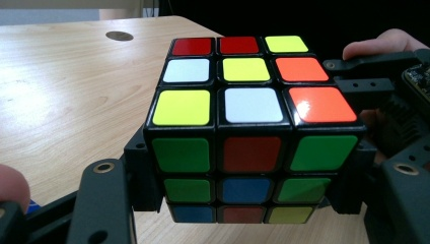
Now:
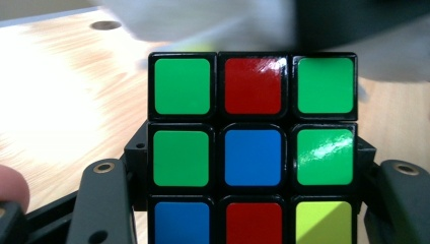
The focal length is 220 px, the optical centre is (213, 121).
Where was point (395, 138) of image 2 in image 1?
hidden
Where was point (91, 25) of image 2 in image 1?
[106, 34]
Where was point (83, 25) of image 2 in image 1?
[98, 33]
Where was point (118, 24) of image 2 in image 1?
[130, 37]
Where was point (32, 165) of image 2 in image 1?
[56, 164]
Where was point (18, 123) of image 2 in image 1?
[41, 123]
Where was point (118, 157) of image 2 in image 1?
hidden
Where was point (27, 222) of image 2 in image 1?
on the gripper
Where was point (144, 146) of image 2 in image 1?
on the gripper
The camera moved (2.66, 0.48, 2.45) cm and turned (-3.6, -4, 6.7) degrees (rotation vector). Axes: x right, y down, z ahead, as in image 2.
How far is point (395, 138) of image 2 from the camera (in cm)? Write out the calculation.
In image 1: hidden, so can't triangulate
Depth ≈ 23.8 cm
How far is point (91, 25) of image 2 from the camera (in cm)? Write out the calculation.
In image 1: (106, 34)
Lens distortion: small
Without the rotation = (106, 34) rotated by (3.6, 4, -6.7) degrees = (112, 33)
Parallax in x = 112 − 91 = 21 px
Pixels from centre = 112 − 213 = -101 px
Depth = (focal length × move right − pixels from centre × move ahead) ÷ parallax = (220 × 2.66 − (-101) × 2.45) ÷ 21 = (585.2 − (-247.45)) ÷ 21 = 832.65 ÷ 21 = 39.6 cm
